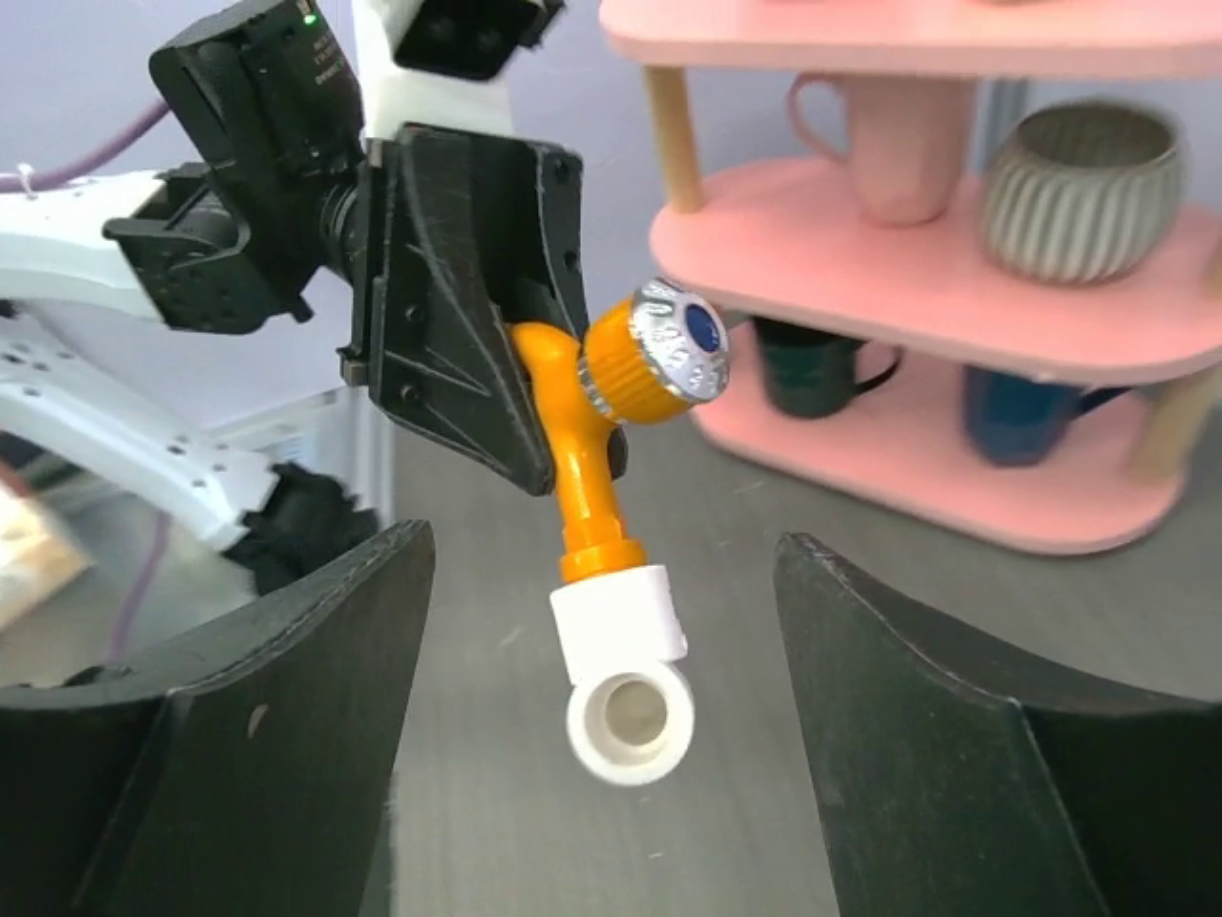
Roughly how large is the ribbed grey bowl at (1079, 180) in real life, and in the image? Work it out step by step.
Real size ≈ 11.3 cm
Edge pixels: (1070, 284), (1096, 100)
Size in pixels = √((1096 - 1070)² + (284 - 100)²) = 186 px
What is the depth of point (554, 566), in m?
0.632
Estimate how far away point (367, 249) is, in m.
0.261
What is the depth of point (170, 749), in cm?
6.4
